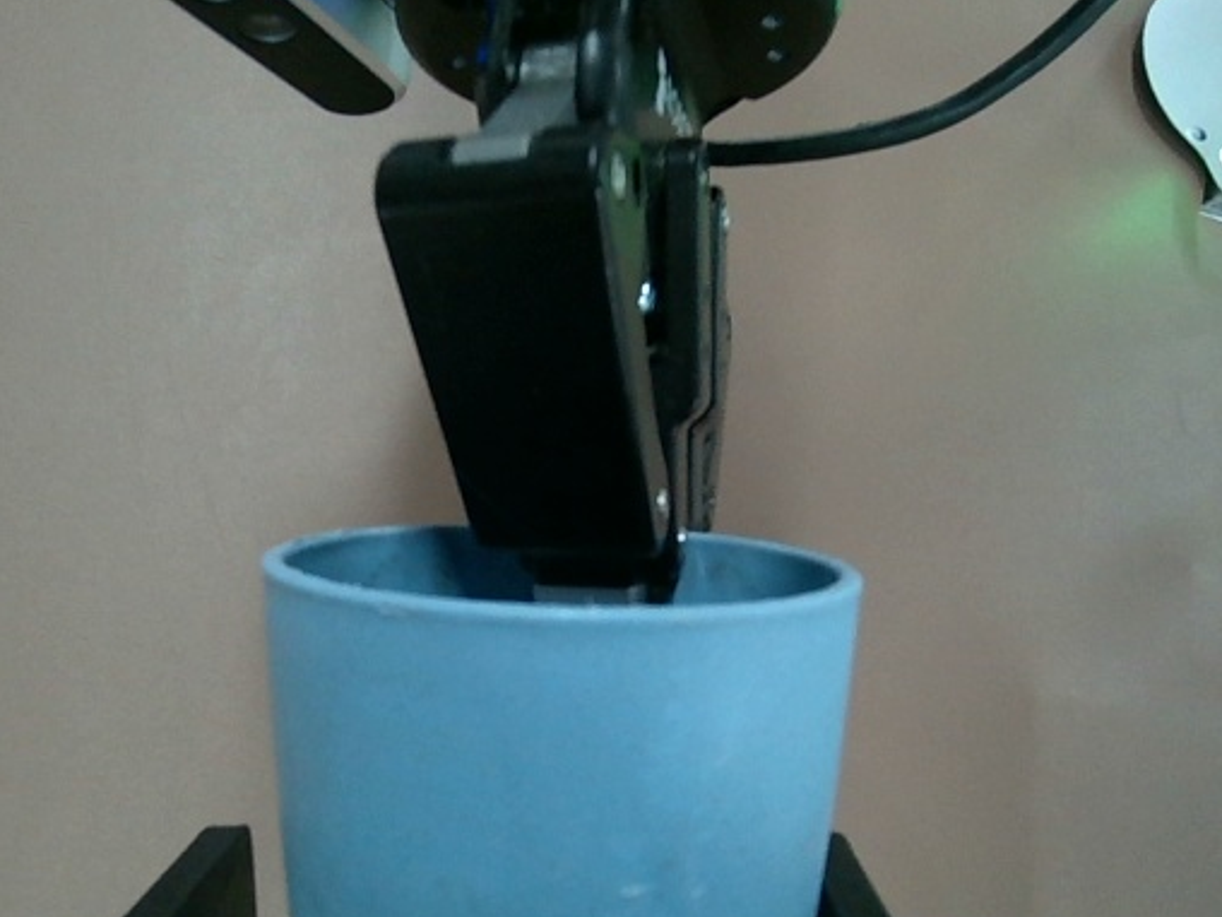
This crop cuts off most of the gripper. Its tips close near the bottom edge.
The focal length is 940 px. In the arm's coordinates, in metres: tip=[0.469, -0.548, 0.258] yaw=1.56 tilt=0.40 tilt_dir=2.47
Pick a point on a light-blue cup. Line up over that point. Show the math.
Light-blue cup: at (559, 812)
Going straight down, the gripper lands at: (521, 887)
Gap right in the picture: about -0.007 m, ignoring height (the point only appears right of the landing spot because of the viewpoint)
Gap up in the picture: about 0.017 m
Picture right, in the arm's axes = (cos(yaw), sin(yaw)) = (cos(1.56), sin(1.56)) = (0.011, 1.000)
Picture up, in the arm's axes = (-sin(yaw), cos(yaw)) = (-1.000, 0.011)
Move = gap right * picture right + gap up * picture up = -0.007 * (0.011, 1.000) + 0.017 * (-1.000, 0.011) = (-0.017, -0.007) m
Target = tip + move = (0.469, -0.548) + (-0.017, -0.007) = (0.452, -0.555) m
Length of the move = sqrt((-0.017)^2 + (-0.007)^2) = 0.018 m
Lined up to begin with (within 0.02 m)? 0.018 < 0.02, so yes
